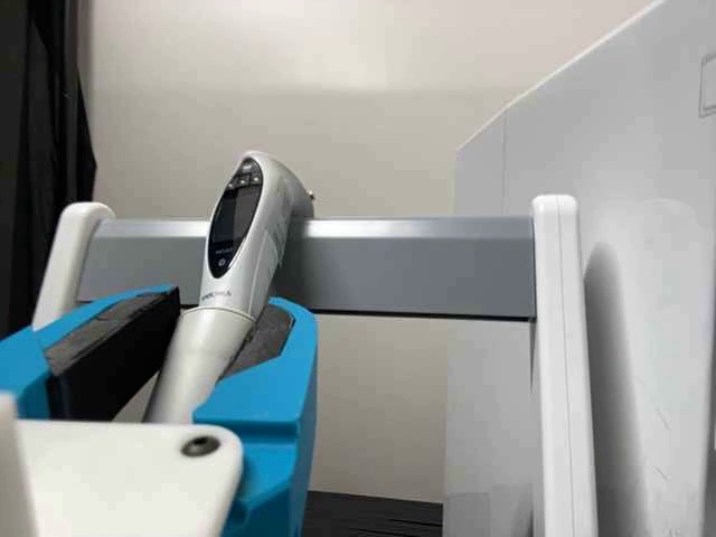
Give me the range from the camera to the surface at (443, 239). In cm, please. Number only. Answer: 23.9
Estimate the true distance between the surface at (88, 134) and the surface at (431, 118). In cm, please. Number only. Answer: 71.7
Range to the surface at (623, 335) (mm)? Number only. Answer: 229
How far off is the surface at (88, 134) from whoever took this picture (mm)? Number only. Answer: 1045
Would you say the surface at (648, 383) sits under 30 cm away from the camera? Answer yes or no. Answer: yes
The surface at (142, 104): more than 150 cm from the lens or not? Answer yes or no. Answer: no
